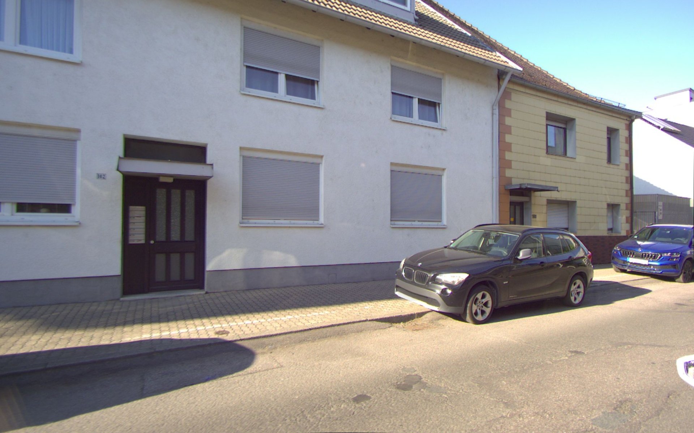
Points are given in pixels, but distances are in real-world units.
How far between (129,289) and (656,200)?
2191cm

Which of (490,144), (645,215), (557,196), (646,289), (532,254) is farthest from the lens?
(645,215)

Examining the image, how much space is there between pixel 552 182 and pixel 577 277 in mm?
6561

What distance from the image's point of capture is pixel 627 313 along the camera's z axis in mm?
6735

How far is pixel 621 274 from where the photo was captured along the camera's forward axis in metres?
11.2

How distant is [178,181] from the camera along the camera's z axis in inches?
252

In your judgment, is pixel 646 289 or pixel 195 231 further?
pixel 646 289

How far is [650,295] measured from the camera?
8.40m

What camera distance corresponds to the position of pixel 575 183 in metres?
13.5

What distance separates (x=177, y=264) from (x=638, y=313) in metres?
8.95

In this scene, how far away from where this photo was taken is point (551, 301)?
767 centimetres

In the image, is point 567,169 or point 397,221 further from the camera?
point 567,169

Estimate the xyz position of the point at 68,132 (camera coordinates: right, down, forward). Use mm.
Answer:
(-4875, -1453, 6180)

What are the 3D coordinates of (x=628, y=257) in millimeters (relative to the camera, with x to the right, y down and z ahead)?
(8569, 1149, 10933)

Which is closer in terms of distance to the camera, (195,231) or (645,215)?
(195,231)

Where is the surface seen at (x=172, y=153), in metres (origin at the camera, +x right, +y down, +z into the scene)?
(-3.73, -1.32, 7.48)

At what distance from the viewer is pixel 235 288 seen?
24.7ft

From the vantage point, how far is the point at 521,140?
12.0 meters

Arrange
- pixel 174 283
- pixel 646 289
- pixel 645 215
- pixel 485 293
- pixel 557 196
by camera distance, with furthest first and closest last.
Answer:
1. pixel 645 215
2. pixel 557 196
3. pixel 646 289
4. pixel 174 283
5. pixel 485 293

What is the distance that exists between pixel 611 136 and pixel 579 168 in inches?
121

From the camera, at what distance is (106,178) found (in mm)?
6427

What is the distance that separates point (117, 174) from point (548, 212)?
13350mm

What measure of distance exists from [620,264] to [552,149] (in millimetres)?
5149
